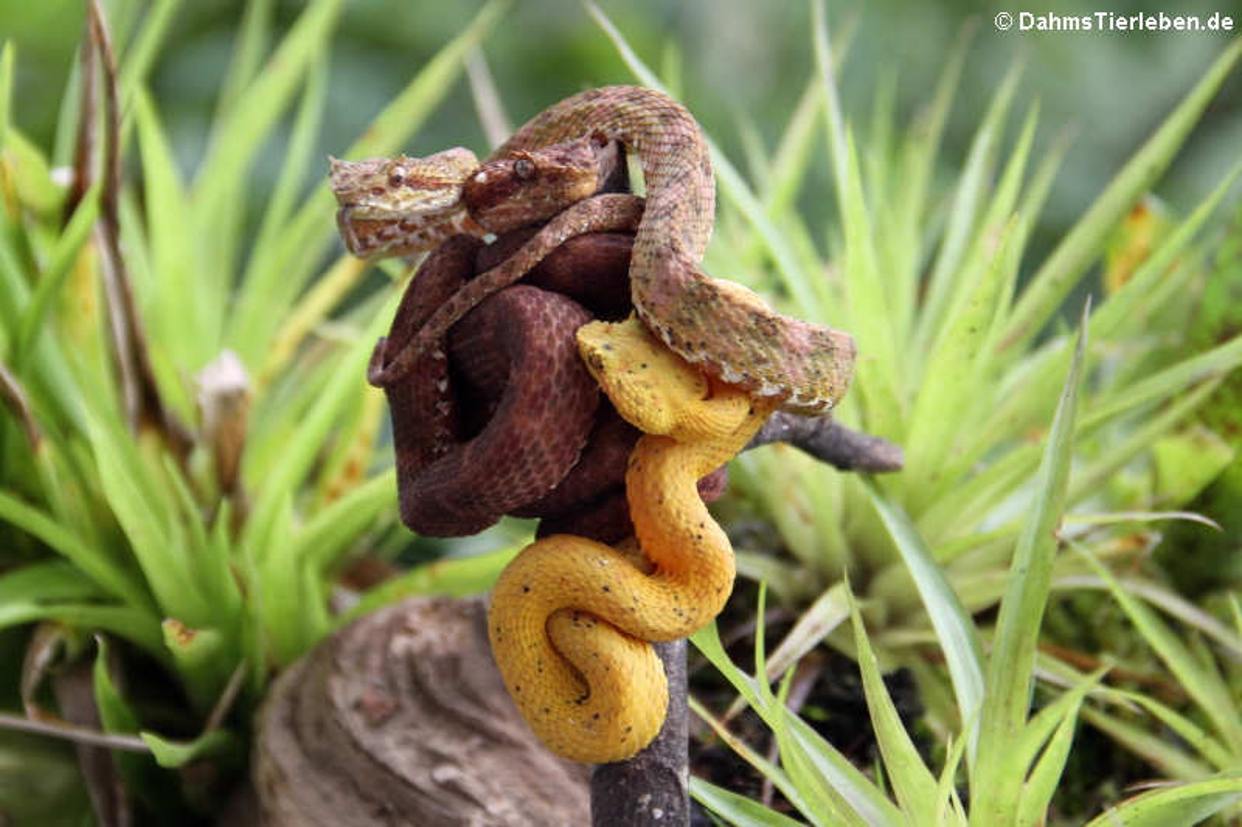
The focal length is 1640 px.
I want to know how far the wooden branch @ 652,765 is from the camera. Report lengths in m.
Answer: 0.493 metres
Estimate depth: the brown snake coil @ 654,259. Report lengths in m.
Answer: 0.457 metres
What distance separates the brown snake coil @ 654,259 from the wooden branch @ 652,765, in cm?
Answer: 15.4 centimetres
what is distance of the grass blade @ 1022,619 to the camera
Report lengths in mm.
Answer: 500 millimetres
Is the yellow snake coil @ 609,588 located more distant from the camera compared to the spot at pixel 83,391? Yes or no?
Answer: No
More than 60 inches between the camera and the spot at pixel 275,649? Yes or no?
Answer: No
